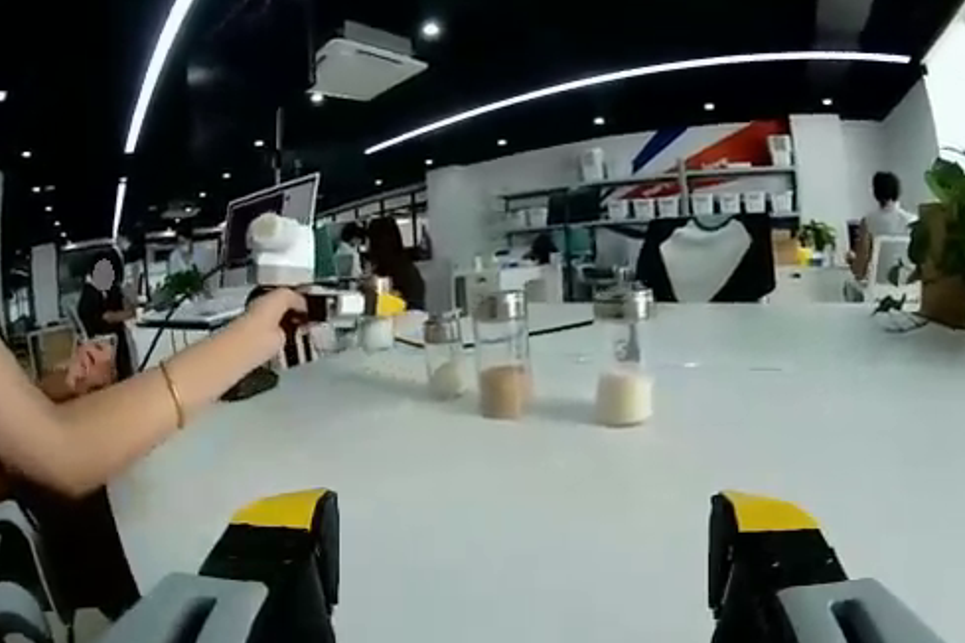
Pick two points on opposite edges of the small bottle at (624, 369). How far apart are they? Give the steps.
Physical span ≈ 12.2 cm
Endpoints: (624, 288), (624, 425)
Apparent span = 425 - 288 = 137 px
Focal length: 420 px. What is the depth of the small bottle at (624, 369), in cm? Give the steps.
Depth = focal length · physical span / apparent span = 420 · 12.2 / 137 = 37.4 cm
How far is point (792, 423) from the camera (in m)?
0.31
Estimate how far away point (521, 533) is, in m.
0.22
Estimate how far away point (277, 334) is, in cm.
36.5
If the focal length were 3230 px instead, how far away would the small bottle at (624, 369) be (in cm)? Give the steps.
Depth = focal length · physical span / apparent span = 3230 · 12.2 / 137 = 287.6 cm
